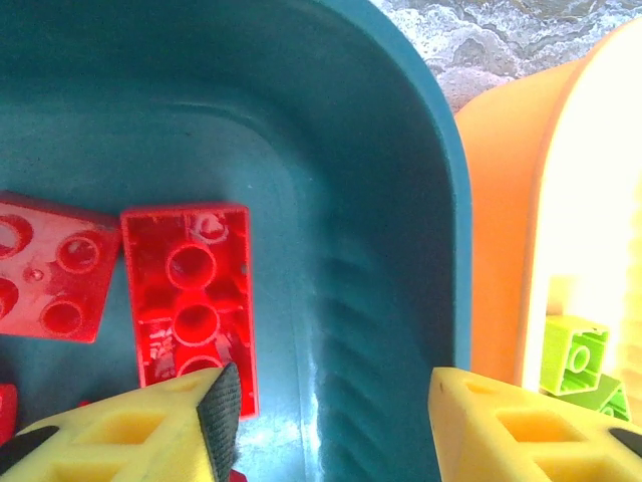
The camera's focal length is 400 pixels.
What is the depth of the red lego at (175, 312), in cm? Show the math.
Physical span: about 3.1 cm
Opposite edges: (133, 315), (251, 309)
Span in the image = sqrt((251 - 133)^2 + (315 - 309)^2) = 118 px
Depth = focal length * physical span / span in the image = 400 * 3.1 / 118 = 10.5 cm
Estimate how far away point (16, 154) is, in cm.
10.1
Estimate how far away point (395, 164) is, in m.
0.097
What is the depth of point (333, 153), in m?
0.119
